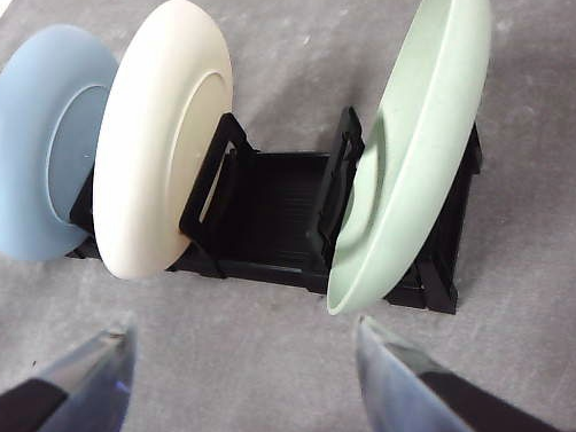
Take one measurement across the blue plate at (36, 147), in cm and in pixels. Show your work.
Actual size ≈ 18.3 cm
Edge pixels: (19, 259), (61, 25)
Apparent size = √((61 - 19)² + (259 - 25)²) = 238 px
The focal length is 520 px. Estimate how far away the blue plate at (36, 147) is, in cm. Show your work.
Depth = focal length × actual size / apparent size = 520 × 18.3 / 238 = 40.0 cm
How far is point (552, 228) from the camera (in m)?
0.324
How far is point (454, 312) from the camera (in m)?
0.325
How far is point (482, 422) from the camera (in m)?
0.083
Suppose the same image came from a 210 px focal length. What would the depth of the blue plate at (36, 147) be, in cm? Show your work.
Depth = focal length × actual size / apparent size = 210 × 18.3 / 238 = 16.1 cm
